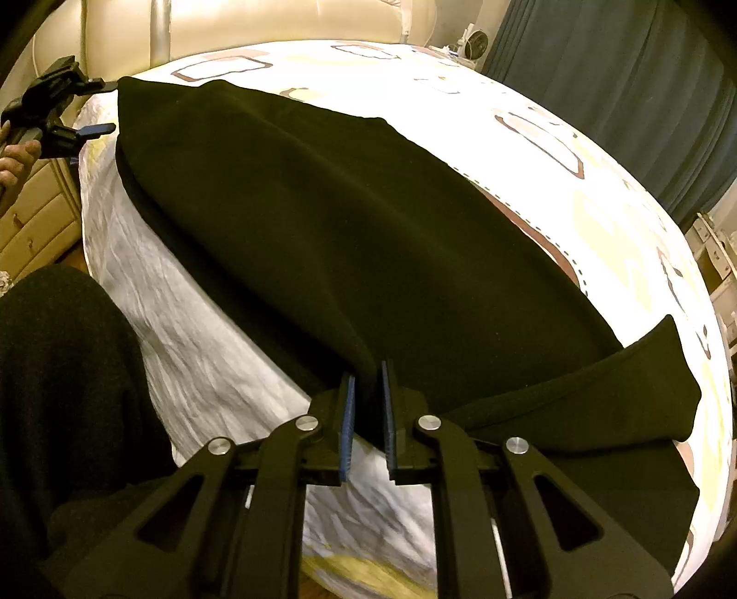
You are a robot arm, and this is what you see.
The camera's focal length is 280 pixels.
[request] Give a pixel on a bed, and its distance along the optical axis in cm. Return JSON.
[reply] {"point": [193, 349], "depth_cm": 12.2}
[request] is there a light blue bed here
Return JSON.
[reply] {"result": false}
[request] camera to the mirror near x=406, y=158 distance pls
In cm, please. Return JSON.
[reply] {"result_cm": null}
